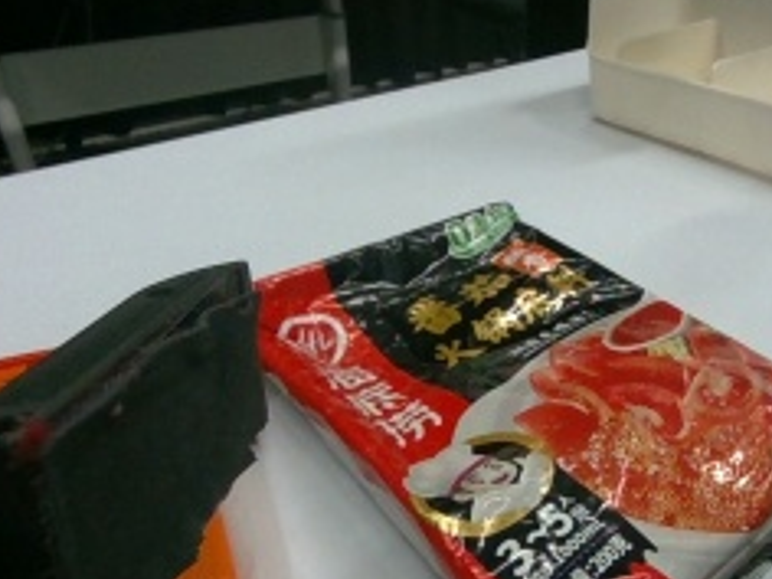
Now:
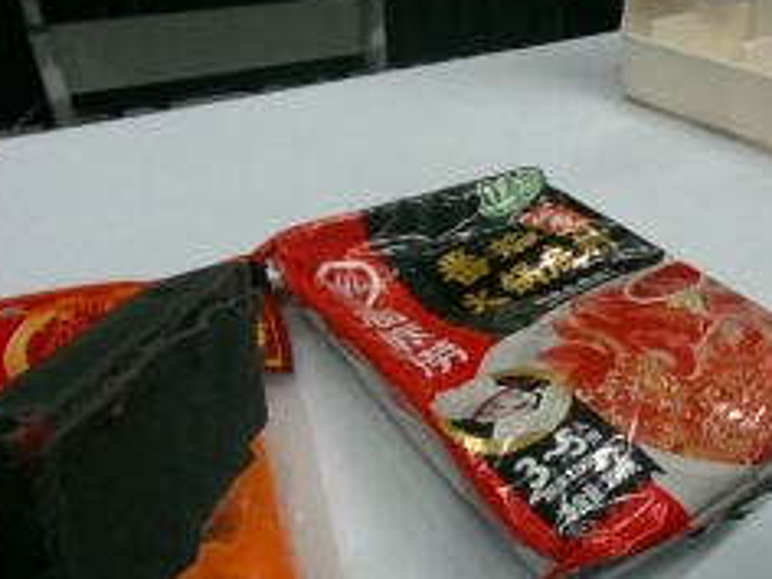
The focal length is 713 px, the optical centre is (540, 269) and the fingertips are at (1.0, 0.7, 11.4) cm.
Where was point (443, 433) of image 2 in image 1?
[417, 514]
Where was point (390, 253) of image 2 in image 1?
[356, 304]
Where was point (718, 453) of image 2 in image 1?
[712, 521]
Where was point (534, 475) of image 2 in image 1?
[518, 561]
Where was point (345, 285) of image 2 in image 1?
[309, 342]
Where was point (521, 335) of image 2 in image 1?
[497, 393]
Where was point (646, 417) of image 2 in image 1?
[634, 485]
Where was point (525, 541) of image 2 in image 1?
out of view
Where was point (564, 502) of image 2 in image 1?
out of view
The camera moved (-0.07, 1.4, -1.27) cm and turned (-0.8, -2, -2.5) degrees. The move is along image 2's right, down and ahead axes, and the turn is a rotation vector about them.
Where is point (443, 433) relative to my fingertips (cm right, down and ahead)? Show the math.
In image 1: (417, 514)
Lens distortion: small
Corrected for the turn = (417, 514) rotated by (0.8, 2, 2.5) degrees = (433, 497)
Shift in y = 497 - 433 = 64 px
Pixels from centre = 497 - 269 = 228 px
Depth = (focal length × move down - pixels from centre × move ahead) / shift = (713 × 1.4 - 228 × (-1.27)) / 64 = (998.2 - (-289.56)) / 64 = 1287.76 / 64 = 20.1 cm
Right of the camera = (x - centre x) × depth / focal length = (443 - 540) × 20.1 / 713 = -2.7 cm
Down from the camera = (y - centre y) × depth / focal length = (433 - 269) × 20.1 / 713 = 4.6 cm
From the fingertips = (right, down, depth) - fingertips = (-2.7, 4.6, 20.1) - (1.0, 0.7, 11.4) = (-3.7, 3.9, 8.7) cm
Would closing now pinch that exact spot? no
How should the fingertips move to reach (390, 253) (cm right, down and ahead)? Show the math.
In image 1: (356, 304)
Lens distortion: small
Corrected for the turn = (356, 304) rotated by (0.8, 2, 2.5) degrees = (381, 286)
Shift in y = 286 - 253 = 33 px
Pixels from centre = 286 - 269 = 17 px
Depth = (focal length × move down - pixels from centre × move ahead) / shift = (713 × 1.4 - 17 × (-1.27)) / 33 = (998.2 - (-21.59)) / 33 = 1019.79 / 33 = 30.9 cm
Right of the camera = (x - centre x) × depth / focal length = (390 - 540) × 30.9 / 713 = -6.5 cm
Down from the camera = (y - centre y) × depth / focal length = (253 - 269) × 30.9 / 713 = -0.7 cm
From the fingertips = (right, down, depth) - fingertips = (-6.5, -0.7, 30.9) - (1.0, 0.7, 11.4) = (-7.5, -1.4, 19.5) cm
Would closing now pinch that exact spot? no
